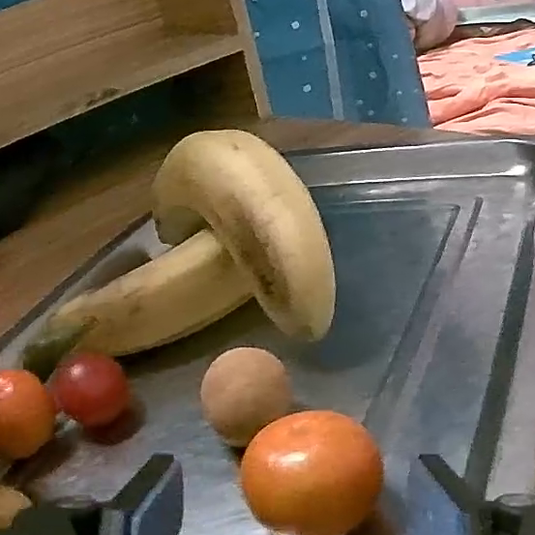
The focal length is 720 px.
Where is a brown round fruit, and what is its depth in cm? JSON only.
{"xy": [245, 396], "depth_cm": 19.0}
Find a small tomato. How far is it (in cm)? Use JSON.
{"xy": [91, 390], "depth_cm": 21.6}
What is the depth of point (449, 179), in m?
0.332
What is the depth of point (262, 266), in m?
0.222
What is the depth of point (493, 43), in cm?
202.3
